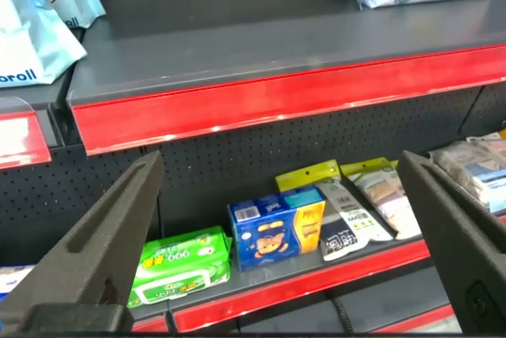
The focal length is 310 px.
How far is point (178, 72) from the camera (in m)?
0.269
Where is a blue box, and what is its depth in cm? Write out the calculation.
Position in the image: (276, 220)
Edges: (234, 237), (321, 217)
Apparent size = sqrt((321 - 234)**2 + (237 - 217)**2) = 89 px
Physical size ~ 15.5 cm
Depth = focal length * physical size / apparent size = 310 * 15.5 / 89 = 54.0 cm
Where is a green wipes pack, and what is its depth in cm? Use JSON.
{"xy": [183, 267], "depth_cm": 48.5}
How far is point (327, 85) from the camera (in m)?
0.285
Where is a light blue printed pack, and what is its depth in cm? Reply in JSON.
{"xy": [21, 47], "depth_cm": 23.7}
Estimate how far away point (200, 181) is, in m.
0.677
